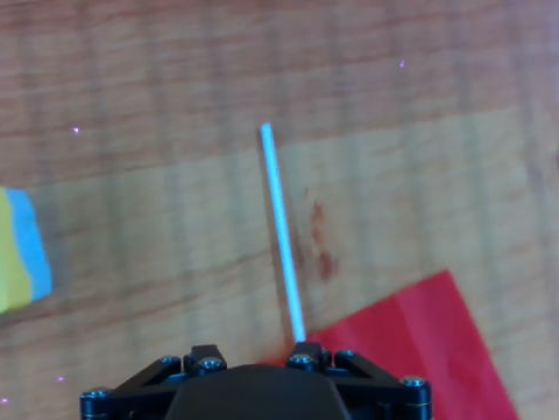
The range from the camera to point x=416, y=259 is 353 millimetres.
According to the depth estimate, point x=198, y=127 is 346 millimetres from the camera.
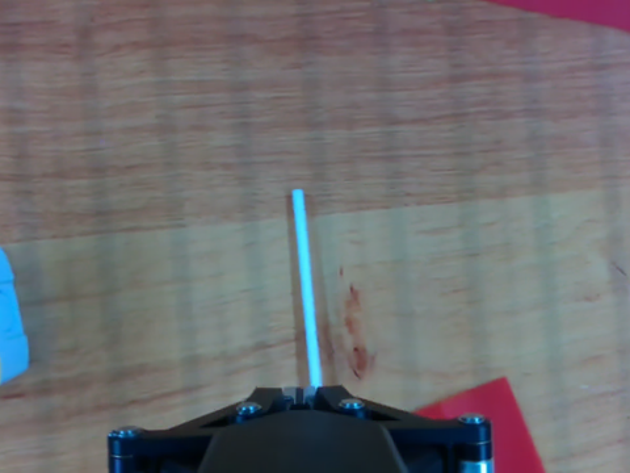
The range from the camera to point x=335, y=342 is 325 millimetres.
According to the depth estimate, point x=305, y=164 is 325 millimetres from the camera.
